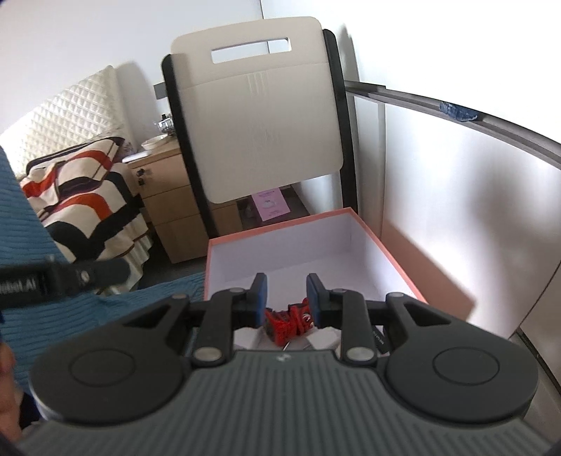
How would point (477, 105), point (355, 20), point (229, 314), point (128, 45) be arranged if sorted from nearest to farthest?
point (229, 314)
point (477, 105)
point (355, 20)
point (128, 45)

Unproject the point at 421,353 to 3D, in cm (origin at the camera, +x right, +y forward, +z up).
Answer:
(3.4, 5.3, -3.4)

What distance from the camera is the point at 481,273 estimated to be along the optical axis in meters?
0.316

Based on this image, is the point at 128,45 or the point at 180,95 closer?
the point at 180,95

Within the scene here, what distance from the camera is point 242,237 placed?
0.539 m

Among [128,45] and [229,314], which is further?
[128,45]

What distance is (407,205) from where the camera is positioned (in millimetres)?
476

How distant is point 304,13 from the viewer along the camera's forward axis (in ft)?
2.014

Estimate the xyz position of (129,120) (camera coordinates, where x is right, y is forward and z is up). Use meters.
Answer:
(-0.898, 1.231, 0.570)

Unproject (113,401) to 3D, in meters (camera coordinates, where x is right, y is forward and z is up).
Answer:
(-0.036, 0.035, -0.038)

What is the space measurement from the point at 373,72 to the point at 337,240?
0.375 m

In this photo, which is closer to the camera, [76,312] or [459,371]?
[459,371]

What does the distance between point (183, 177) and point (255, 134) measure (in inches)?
28.01

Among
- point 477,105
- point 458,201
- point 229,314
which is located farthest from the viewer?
point 458,201

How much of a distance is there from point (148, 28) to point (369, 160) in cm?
137.5

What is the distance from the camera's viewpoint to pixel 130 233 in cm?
96.1

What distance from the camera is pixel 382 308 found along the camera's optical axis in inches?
3.30

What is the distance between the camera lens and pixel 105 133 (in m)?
1.124

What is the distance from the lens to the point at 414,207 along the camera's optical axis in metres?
0.457

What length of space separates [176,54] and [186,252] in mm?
1052

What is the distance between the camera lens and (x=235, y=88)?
39.4cm

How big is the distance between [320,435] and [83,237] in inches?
36.18

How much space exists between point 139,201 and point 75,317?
759 mm
